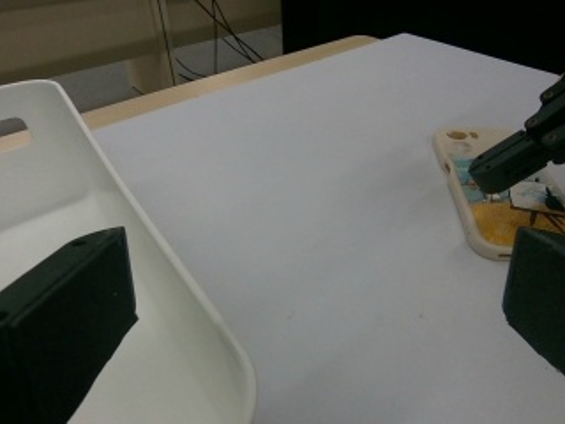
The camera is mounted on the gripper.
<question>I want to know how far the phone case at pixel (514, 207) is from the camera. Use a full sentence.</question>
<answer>The phone case at pixel (514, 207) is at a depth of 279 millimetres.</answer>
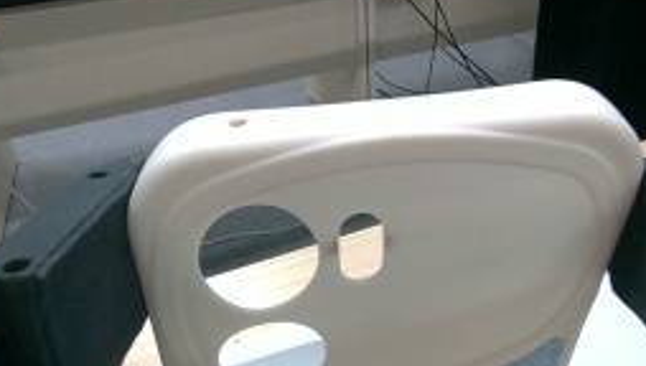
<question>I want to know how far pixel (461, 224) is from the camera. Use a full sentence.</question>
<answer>Pixel (461, 224) is at a depth of 86 millimetres.</answer>
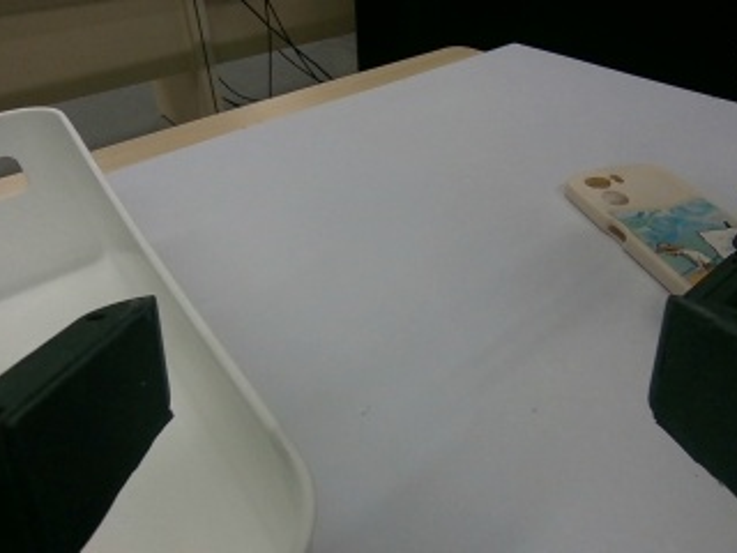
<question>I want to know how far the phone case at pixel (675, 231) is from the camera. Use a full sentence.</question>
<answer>The phone case at pixel (675, 231) is at a depth of 317 millimetres.</answer>
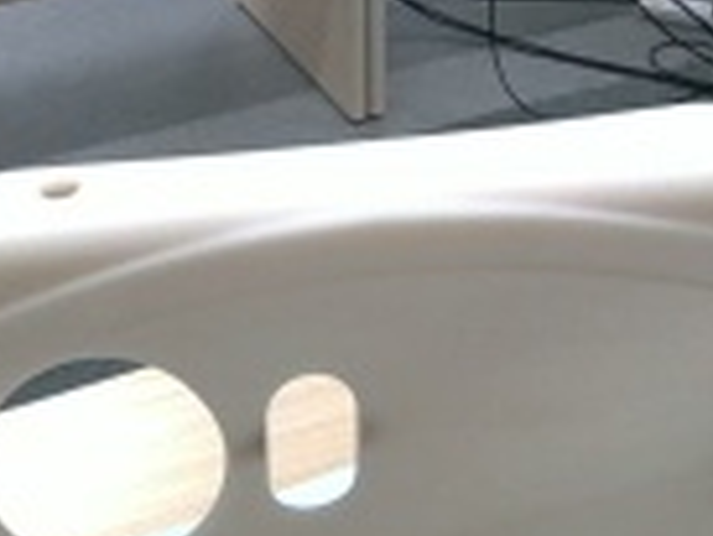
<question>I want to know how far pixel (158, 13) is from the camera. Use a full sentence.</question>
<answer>Pixel (158, 13) is at a depth of 2268 millimetres.</answer>
